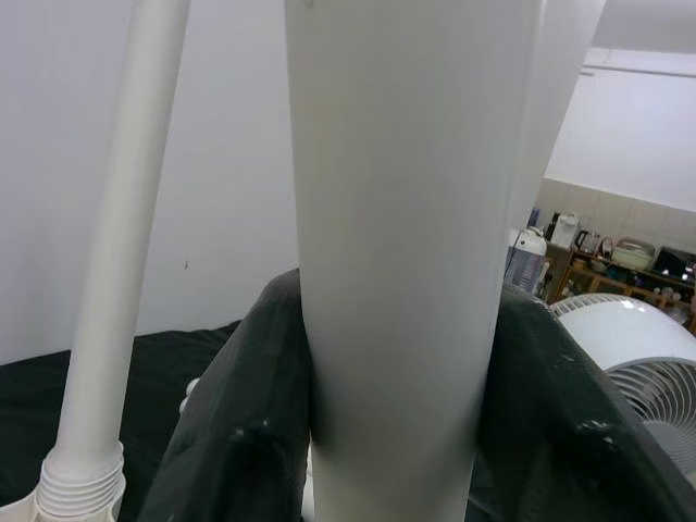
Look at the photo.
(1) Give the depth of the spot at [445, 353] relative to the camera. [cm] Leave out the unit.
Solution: 6.3
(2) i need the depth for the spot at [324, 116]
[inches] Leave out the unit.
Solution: 2.3
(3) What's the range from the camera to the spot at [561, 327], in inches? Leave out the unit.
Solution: 2.6
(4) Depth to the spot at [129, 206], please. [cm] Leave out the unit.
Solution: 26.6
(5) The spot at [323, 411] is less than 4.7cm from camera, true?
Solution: No
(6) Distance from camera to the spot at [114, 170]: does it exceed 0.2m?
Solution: Yes
